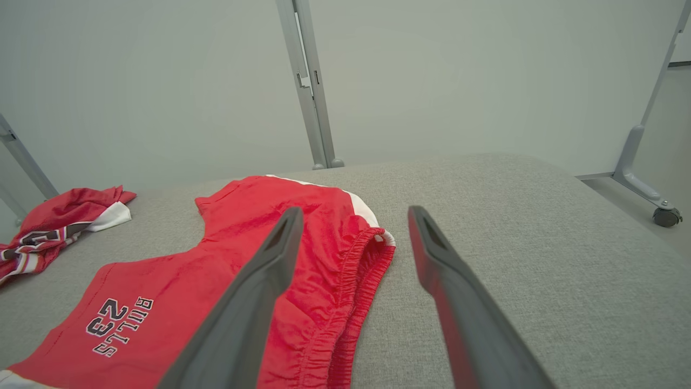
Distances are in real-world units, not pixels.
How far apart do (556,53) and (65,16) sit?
4.079 feet

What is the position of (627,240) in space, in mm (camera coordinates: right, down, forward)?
(285, 47, 259)

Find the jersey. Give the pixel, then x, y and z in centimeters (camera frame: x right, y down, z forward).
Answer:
(60, 221), at (-41.2, 4.0, 36.2)

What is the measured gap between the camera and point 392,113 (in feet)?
2.445

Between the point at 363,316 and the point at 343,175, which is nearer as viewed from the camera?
the point at 363,316

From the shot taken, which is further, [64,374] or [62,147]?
[62,147]

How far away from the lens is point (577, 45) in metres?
0.648

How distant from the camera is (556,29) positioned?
2.074 feet

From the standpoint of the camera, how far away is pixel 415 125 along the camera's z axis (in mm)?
762

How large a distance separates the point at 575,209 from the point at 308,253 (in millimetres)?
312

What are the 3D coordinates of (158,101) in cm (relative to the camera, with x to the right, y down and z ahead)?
(-52.1, -25.6, 72.3)

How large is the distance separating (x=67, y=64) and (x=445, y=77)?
3.325 ft

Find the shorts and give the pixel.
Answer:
[226, 260]

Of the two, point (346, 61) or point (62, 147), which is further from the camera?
point (62, 147)

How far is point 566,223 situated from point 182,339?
0.398 metres

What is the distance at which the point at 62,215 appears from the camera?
1.214 feet

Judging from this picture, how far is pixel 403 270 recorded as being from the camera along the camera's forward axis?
0.844 ft

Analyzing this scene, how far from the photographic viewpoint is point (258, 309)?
0.067 metres

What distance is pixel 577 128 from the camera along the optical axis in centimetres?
75.6
